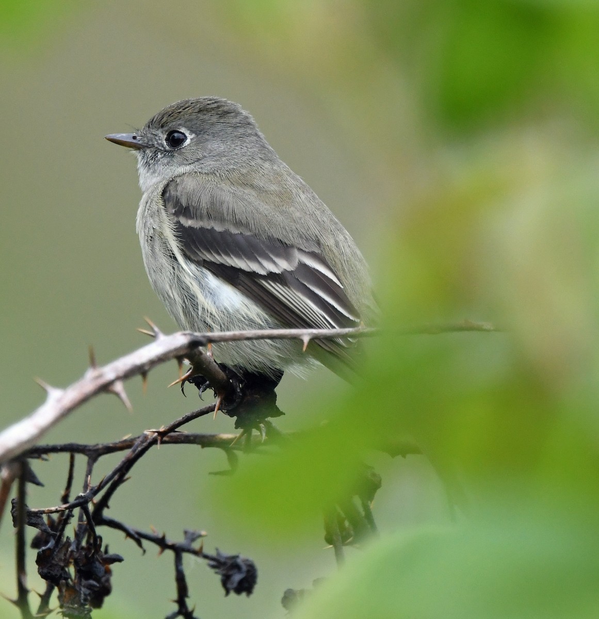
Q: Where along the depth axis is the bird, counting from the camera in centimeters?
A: About 33.1 centimetres from the camera.
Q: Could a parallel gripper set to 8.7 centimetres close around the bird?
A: Yes
